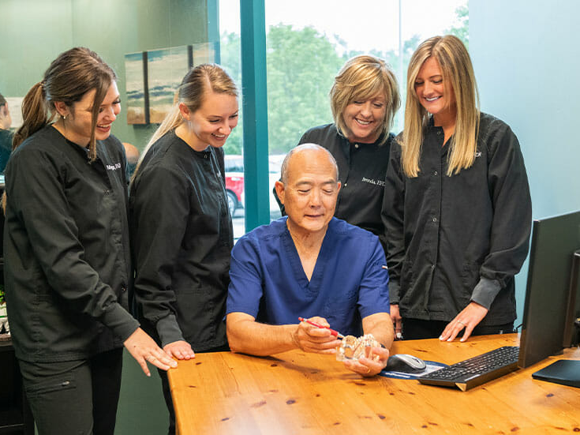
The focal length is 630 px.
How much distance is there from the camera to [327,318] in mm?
2124

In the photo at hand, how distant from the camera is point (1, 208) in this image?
3.03 metres

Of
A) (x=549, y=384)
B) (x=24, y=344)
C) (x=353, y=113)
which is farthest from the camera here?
(x=353, y=113)

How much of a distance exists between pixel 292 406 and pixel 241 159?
2180 mm

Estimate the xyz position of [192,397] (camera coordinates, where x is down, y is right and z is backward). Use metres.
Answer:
(0.47, -0.26, -1.66)

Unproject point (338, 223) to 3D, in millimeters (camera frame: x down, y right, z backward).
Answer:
(20, 171, -2239)

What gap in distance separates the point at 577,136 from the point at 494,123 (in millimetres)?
543

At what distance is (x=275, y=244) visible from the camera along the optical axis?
7.06ft

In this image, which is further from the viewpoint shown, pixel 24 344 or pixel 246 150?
pixel 246 150

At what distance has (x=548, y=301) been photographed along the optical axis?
1.59m

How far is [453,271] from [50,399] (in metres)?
1.45

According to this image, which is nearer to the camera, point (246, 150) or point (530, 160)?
point (530, 160)

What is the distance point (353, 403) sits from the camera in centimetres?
160

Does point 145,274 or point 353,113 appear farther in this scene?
point 353,113

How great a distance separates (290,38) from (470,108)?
2.51 meters

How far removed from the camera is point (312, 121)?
183 inches

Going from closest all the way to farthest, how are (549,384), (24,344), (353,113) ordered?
(549,384) < (24,344) < (353,113)

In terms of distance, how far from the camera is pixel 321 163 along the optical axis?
6.98 ft

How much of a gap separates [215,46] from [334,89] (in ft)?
3.78

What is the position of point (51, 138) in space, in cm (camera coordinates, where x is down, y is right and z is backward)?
(-25, -77, -203)

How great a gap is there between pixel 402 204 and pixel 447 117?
38 cm

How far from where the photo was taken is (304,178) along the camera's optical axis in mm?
2107

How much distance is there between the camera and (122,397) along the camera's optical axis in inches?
135
